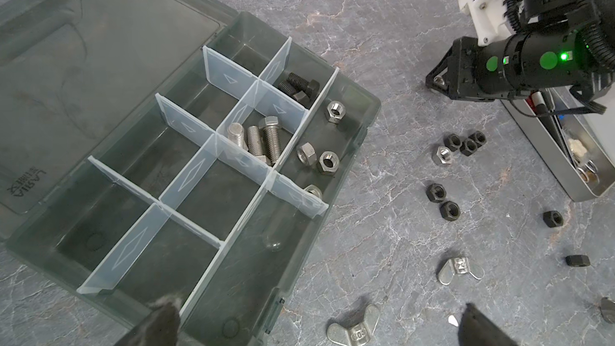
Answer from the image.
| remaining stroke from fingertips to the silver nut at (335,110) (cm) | 29.4 |
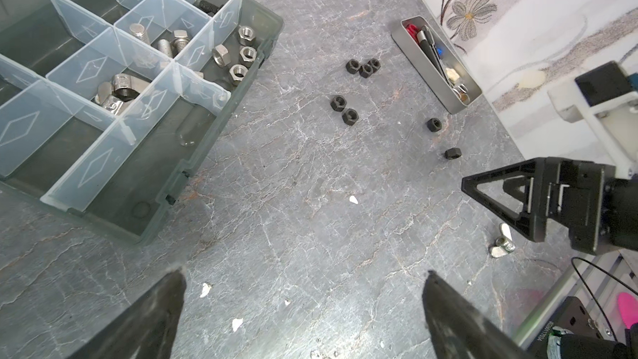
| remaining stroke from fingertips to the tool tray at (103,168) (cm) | 11.8 |
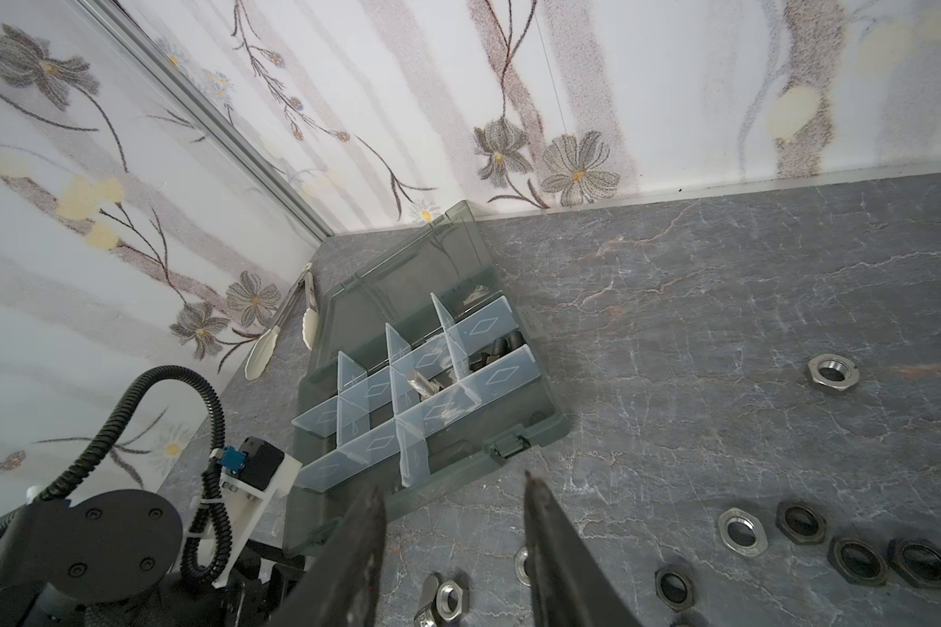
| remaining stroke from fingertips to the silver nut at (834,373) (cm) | 13.8 |
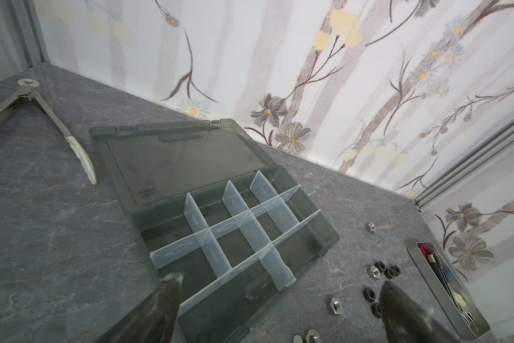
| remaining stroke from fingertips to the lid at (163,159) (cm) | 29.5 |
